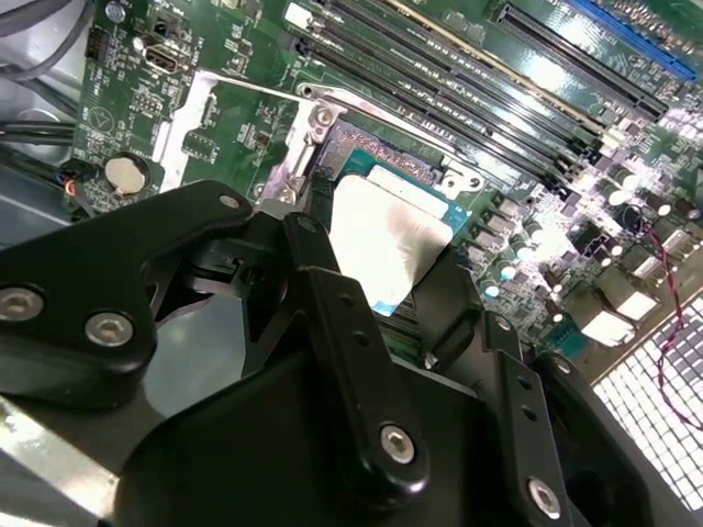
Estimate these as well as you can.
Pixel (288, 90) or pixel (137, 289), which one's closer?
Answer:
pixel (137, 289)
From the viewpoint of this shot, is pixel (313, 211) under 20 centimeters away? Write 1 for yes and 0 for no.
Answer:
1
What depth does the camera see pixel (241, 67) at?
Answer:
19.7 centimeters
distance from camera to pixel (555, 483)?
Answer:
7.0 centimeters
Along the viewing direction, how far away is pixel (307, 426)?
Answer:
6.6 centimeters
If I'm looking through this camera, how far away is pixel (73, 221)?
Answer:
22.9 centimeters
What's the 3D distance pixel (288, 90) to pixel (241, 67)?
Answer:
2.3 centimeters
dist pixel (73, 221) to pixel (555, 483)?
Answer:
24.7 centimeters
